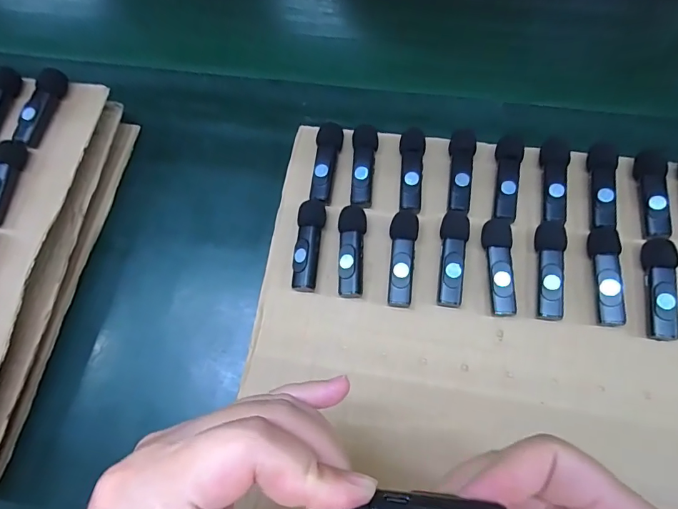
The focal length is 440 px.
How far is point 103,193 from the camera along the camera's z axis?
0.360 m

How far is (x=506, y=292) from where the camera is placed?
0.277 meters

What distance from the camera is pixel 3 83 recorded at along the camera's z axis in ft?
1.126

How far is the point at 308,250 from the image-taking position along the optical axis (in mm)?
297

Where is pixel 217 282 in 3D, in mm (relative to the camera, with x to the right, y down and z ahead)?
(-96, 22, 351)

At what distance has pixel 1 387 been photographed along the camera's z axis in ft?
0.958

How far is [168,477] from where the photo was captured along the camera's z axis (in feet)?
0.412

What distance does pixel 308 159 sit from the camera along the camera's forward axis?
337 millimetres

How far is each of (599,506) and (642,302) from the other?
0.177m

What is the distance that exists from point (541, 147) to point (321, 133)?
0.529 feet

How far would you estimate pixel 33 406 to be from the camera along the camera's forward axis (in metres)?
0.320

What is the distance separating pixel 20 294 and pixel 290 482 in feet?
0.873

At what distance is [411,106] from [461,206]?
11.6cm

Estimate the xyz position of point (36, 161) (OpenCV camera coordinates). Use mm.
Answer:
(-229, -71, 336)

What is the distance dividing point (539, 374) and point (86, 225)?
13.71 inches

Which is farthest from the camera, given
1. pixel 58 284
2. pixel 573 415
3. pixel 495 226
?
pixel 58 284

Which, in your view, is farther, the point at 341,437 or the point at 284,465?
the point at 341,437

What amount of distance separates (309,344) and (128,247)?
0.573 ft

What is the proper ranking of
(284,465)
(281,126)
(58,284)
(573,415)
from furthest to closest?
(281,126), (58,284), (573,415), (284,465)

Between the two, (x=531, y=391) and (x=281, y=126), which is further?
(x=281, y=126)

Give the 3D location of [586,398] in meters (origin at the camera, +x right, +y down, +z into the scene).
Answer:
(0.152, 0.088, 0.264)

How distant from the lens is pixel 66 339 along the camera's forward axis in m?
0.336
